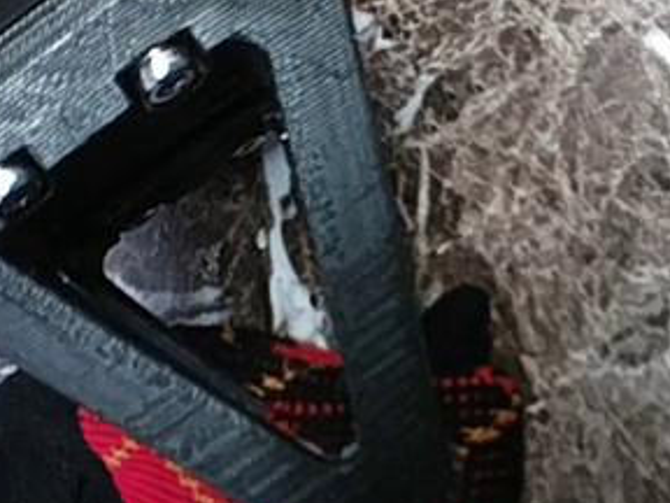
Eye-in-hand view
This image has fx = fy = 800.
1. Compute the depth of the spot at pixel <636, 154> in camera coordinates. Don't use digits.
four inches
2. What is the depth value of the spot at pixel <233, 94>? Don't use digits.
four inches
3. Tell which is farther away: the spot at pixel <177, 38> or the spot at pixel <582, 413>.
the spot at pixel <582, 413>
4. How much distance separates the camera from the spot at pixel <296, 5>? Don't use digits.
three inches
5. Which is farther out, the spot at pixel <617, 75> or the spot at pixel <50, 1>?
the spot at pixel <617, 75>
